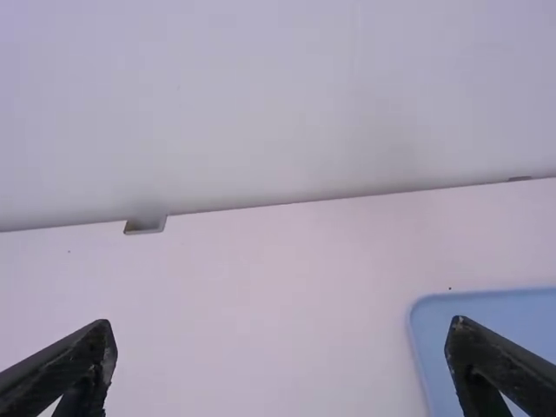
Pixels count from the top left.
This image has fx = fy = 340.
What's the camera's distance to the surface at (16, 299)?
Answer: Around 46 centimeters
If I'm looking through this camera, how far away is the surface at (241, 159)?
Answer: Around 48 centimeters
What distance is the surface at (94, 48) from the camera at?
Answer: Around 36 centimeters
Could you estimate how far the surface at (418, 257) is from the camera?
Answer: Around 43 centimeters
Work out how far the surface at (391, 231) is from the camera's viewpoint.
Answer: Around 46 centimeters
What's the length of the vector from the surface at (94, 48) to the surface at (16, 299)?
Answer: Around 35 centimeters
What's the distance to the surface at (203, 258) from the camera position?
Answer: Around 47 centimeters
